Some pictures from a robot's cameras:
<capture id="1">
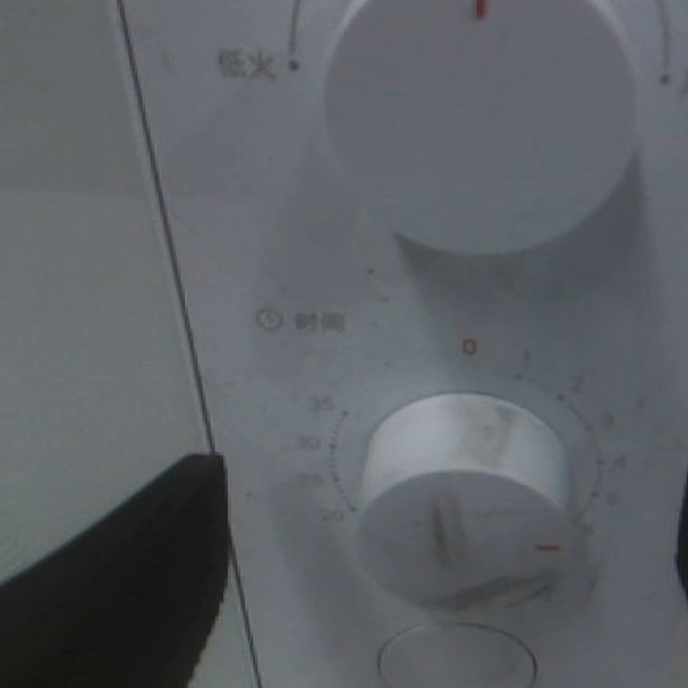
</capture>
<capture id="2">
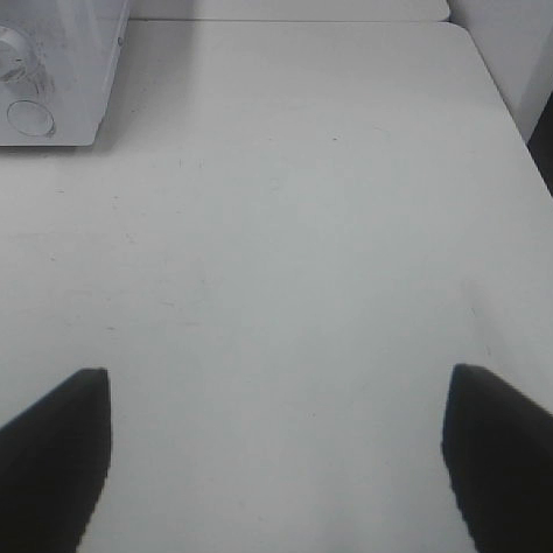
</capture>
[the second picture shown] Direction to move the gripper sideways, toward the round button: left.
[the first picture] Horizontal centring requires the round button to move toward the left.
